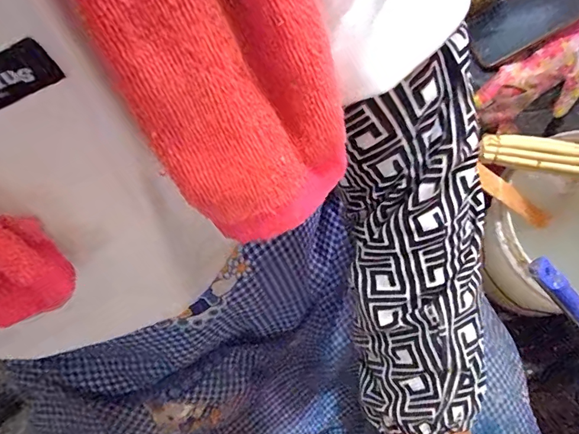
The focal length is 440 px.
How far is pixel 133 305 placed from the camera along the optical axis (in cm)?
26.7

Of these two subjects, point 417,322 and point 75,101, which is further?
point 417,322

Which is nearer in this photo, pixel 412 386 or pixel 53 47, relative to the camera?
pixel 53 47

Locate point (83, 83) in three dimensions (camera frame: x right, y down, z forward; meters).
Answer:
(-0.067, -0.044, 0.161)

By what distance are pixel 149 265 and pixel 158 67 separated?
124 millimetres

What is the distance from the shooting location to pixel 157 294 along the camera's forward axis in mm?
265

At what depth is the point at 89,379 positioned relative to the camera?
404mm

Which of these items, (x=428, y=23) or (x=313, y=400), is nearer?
(x=428, y=23)

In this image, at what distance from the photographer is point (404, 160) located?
0.23 metres

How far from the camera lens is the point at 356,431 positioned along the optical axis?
518 millimetres

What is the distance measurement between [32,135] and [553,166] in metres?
0.56

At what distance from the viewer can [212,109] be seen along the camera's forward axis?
0.15 meters

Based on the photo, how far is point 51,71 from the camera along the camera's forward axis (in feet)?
0.52

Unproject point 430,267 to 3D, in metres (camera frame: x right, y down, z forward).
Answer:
(0.084, 0.030, 0.246)

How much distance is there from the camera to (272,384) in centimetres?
45.0

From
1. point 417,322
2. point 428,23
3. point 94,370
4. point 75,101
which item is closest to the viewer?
point 75,101

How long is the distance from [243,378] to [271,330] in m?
0.06

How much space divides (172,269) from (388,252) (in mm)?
122

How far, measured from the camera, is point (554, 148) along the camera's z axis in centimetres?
53.0

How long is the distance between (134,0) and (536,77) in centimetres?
53.5

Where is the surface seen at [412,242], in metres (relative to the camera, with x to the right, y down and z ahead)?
(0.072, 0.015, 0.243)

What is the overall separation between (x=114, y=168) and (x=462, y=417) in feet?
0.81

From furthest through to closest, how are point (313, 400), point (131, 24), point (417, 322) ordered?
point (313, 400) > point (417, 322) > point (131, 24)
